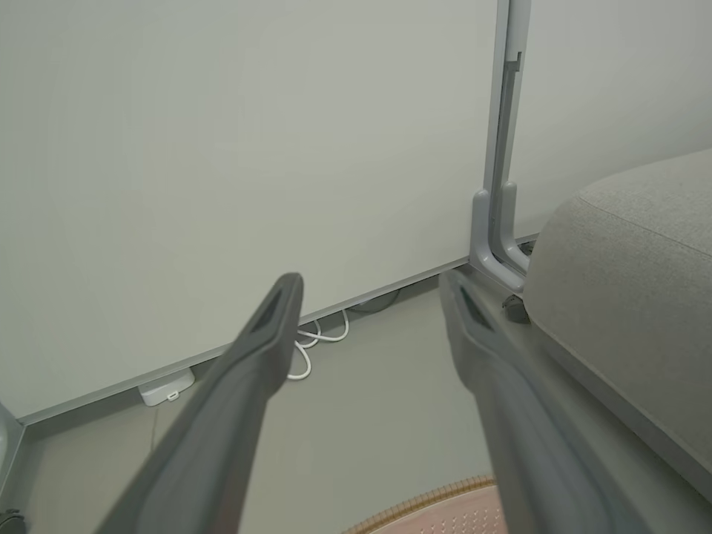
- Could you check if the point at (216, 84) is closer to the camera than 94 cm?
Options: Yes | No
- Yes
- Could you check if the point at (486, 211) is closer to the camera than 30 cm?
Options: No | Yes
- No
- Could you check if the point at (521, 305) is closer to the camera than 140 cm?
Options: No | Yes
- Yes
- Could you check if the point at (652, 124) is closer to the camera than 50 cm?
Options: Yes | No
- No
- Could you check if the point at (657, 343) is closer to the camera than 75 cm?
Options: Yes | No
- Yes
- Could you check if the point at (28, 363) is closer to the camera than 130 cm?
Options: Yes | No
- Yes
